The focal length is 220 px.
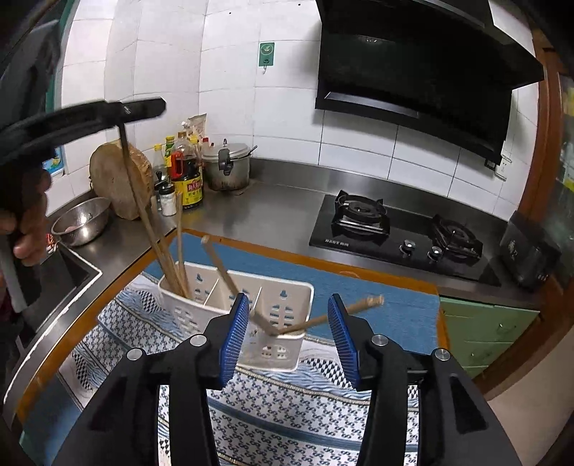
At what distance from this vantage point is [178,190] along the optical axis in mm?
725

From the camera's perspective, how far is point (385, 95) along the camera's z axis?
0.661 m

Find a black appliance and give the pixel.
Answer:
(527, 251)

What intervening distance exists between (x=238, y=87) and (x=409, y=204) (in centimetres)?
97.9

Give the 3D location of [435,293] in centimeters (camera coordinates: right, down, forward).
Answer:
(38.8, 12.9, 46.7)

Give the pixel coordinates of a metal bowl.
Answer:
(83, 220)

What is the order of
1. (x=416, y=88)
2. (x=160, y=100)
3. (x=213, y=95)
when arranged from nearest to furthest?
(x=160, y=100)
(x=416, y=88)
(x=213, y=95)

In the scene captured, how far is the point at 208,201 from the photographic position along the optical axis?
838 mm

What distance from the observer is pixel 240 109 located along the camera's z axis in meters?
0.907

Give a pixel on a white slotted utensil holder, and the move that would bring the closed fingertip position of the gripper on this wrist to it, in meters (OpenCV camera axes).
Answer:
(178,311), offset (-0.143, 0.053, 0.130)

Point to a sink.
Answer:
[53, 279]

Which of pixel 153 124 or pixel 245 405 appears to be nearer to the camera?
pixel 245 405

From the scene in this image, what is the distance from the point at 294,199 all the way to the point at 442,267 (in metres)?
0.626

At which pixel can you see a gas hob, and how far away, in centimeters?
(395,232), 73.7 centimeters

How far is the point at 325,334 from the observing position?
0.364 meters

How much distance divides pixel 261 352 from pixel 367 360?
0.236 metres

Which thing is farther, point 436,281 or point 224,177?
point 224,177

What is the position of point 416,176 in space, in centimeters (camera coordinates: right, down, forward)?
(59.7, -31.0, 84.8)

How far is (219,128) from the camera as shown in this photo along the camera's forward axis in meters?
0.986

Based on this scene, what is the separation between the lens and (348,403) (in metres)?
0.256

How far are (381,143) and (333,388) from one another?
3.024 feet

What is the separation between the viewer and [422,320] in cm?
36.9

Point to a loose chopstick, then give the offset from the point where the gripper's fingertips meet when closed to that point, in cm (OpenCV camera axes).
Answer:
[365, 304], offset (6.2, 1.1, 3.3)
